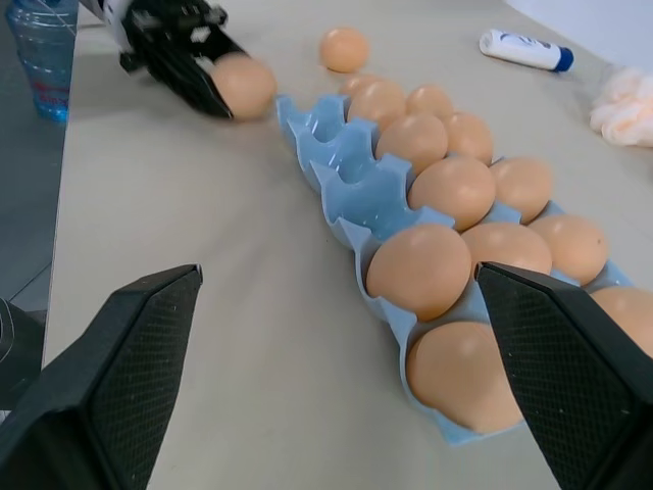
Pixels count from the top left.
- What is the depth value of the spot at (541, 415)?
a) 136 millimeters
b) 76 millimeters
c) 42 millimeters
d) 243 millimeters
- b)
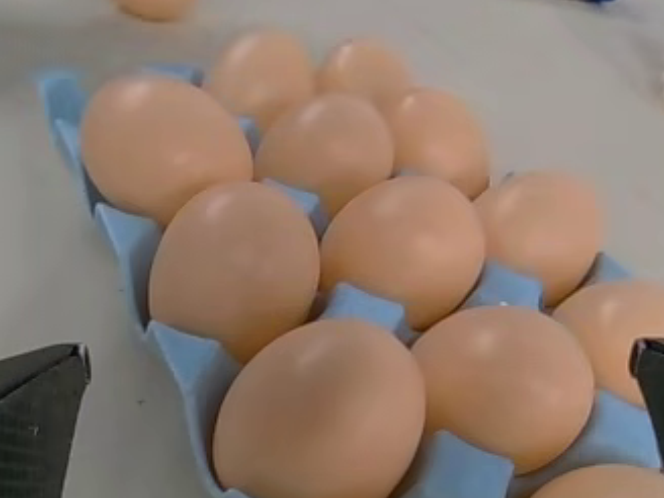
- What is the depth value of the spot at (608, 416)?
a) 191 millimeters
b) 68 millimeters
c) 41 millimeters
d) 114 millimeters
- a)
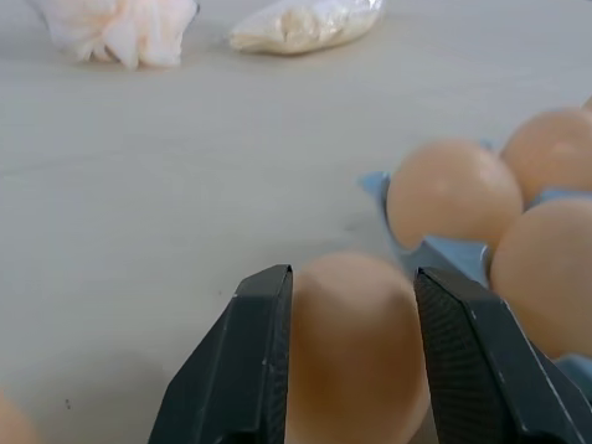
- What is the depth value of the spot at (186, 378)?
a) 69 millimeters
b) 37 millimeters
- a)
